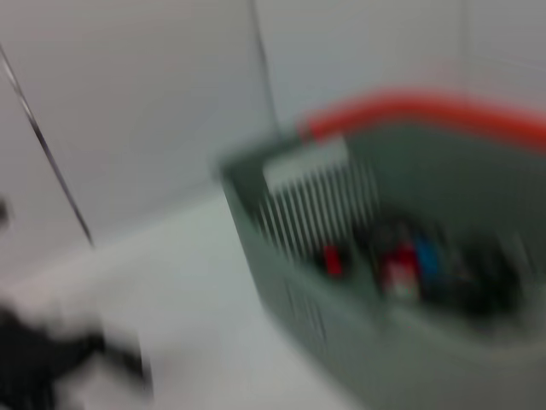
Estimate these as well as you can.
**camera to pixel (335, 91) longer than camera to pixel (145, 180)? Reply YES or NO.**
NO

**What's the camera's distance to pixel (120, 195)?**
Its depth is about 84.3 cm.

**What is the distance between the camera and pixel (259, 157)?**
58.6 cm.

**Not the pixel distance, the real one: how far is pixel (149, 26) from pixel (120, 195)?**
They're about 26.6 cm apart.

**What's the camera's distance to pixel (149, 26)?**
Approximately 77.7 cm.

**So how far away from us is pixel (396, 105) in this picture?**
Maybe 60.9 cm.

